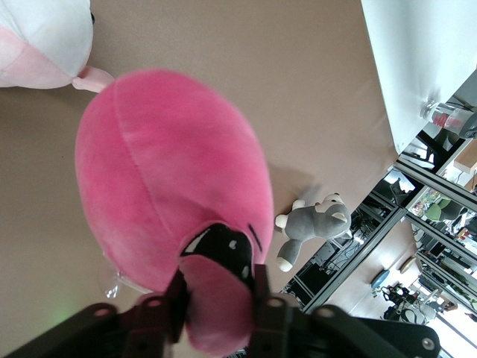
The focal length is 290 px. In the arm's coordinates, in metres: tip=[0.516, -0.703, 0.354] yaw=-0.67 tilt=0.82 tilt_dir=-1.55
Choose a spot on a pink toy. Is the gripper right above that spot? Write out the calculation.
Pink toy: at (174, 180)
Spot straight below the gripper: (85, 94)
Gap right in the picture ≈ 0.000 m
Gap up in the picture ≈ 0.051 m (measured in the arm's xy plane; from this camera angle, the point appears below the landing spot)
Picture right, in the arm's axes = (cos(yaw), sin(yaw)) = (cos(-0.67), sin(-0.67)) = (0.784, -0.621)
Picture up, in the arm's axes = (-sin(yaw), cos(yaw)) = (0.621, 0.784)
Move = gap right · picture right + gap up · picture up = 0.000 · (0.784, -0.621) + 0.051 · (0.621, 0.784) = (0.032, 0.040) m
New position = tip + move = (0.516, -0.703) + (0.032, 0.040) = (0.548, -0.663) m
Distance to move = √(0.032² + 0.040²) = 0.051 m
Lined up (within 0.02 m)? 0.051 ≥ 0.02, so no
